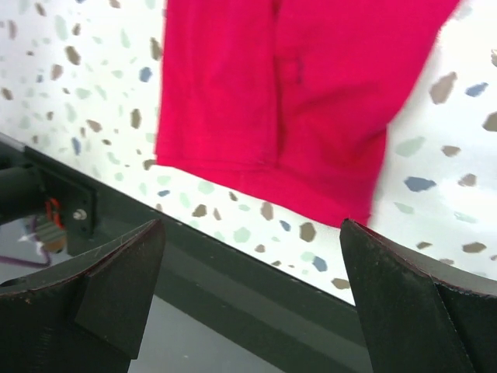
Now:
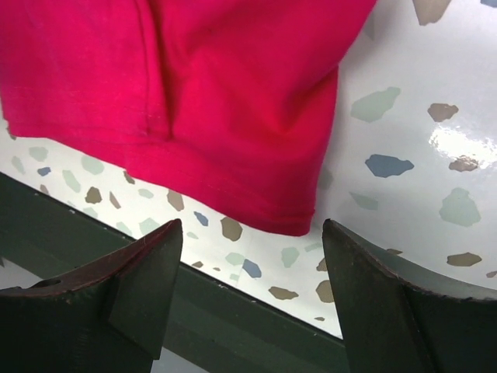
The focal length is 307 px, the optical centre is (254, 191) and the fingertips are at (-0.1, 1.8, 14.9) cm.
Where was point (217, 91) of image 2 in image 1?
[312, 138]
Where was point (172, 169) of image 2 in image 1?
[275, 187]
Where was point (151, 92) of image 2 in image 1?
[270, 138]
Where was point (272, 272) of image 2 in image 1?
[336, 266]
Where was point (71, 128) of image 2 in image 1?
[203, 161]
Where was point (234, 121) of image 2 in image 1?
[323, 155]
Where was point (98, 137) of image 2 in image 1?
[220, 167]
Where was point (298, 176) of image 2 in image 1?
[361, 191]
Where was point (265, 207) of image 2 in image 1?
[337, 212]
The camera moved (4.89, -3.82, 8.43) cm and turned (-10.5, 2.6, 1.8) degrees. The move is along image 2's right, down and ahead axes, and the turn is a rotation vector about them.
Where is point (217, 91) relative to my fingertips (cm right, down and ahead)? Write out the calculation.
In image 1: (312, 138)
Lens distortion: small
Corrected for the turn = (312, 138) rotated by (10.5, -2.6, -1.8) degrees = (298, 76)
Shift in x = 298 - 217 = 81 px
Pixels from centre = 298 - 254 = 44 px
Depth = (focal length · move right - pixels from centre · move ahead) / shift = (307 · 4.89 - 44 · 8.43) / 81 = (1501.23 - 370.92) / 81 = 1130.31 / 81 = 14.0 cm
Right of the camera = (x - centre x) · depth / focal length = (217 - 254) · 14.0 / 307 = -1.7 cm
Down from the camera = (y - centre y) · depth / focal length = (91 - 191) · 14.0 / 307 = -4.6 cm
From the fingertips = (right, down, depth) - fingertips = (-1.7, -4.6, 14.0) - (-0.1, 1.8, 14.9) = (-1.6, -6.4, -0.9) cm
Would closing now pinch that exact spot? no
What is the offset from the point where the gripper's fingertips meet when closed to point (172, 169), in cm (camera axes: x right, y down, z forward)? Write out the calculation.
In image 1: (275, 187)
Lens distortion: small
Corrected for the turn = (275, 187) rotated by (10.5, -2.6, -1.8) degrees = (260, 130)
Shift in x = 260 - 172 = 88 px
Pixels from centre = 260 - 254 = 6 px
Depth = (focal length · move right - pixels from centre · move ahead) / shift = (307 · 4.89 - 6 · 8.43) / 88 = (1501.23 - 50.58) / 88 = 1450.65 / 88 = 16.5 cm
Right of the camera = (x - centre x) · depth / focal length = (172 - 254) · 16.5 / 307 = -4.4 cm
Down from the camera = (y - centre y) · depth / focal length = (169 - 191) · 16.5 / 307 = -1.2 cm
From the fingertips = (right, down, depth) - fingertips = (-4.4, -1.2, 16.5) - (-0.1, 1.8, 14.9) = (-4.3, -3.0, 1.6) cm
Would closing now pinch that exact spot? no
